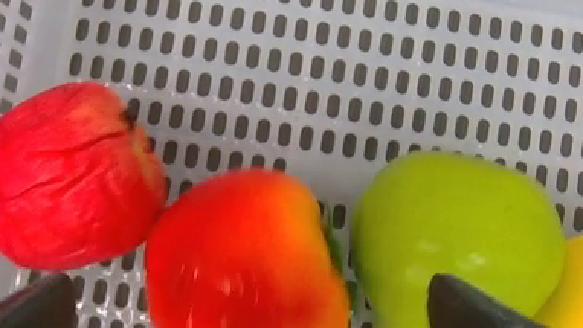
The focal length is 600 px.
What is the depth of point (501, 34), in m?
0.266
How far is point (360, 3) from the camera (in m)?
0.265
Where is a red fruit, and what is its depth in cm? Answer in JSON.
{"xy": [63, 173], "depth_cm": 19.3}
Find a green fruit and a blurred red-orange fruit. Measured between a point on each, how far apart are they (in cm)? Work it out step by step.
Green fruit: pixel (450, 231), depth ≈ 19.1 cm
Blurred red-orange fruit: pixel (241, 284), depth ≈ 18.1 cm
Gap in the image plane ≈ 6.8 cm
Depth gap = 19.1 - 18.1 = 1.0 cm
Straight-line distance = √(gap in the image plane² + depth gap²) = √(6.8² + 1.0²) = 6.9 cm
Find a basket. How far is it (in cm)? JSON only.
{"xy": [386, 17], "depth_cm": 26.5}
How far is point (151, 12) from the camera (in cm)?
26.3
